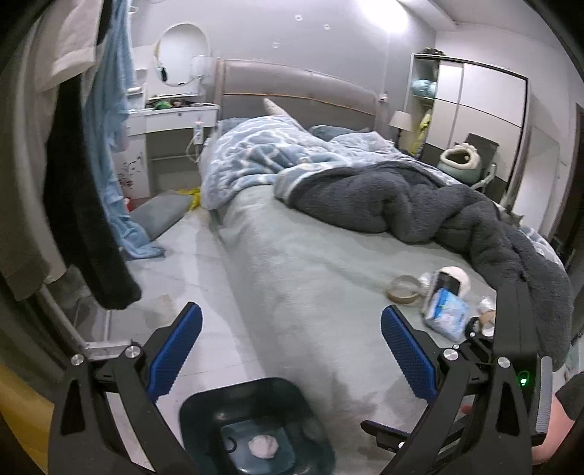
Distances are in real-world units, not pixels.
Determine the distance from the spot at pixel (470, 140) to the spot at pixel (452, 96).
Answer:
56.9 centimeters
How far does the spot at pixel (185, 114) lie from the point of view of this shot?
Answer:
113.7 centimeters
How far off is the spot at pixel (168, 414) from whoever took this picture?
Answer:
42.0 centimeters
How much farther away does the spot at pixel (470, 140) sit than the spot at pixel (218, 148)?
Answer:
57.5 centimeters
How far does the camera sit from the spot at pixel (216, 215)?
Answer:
96.4 centimeters
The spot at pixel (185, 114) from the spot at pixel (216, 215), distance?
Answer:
77.9 centimeters
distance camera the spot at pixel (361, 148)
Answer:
150.7 centimeters
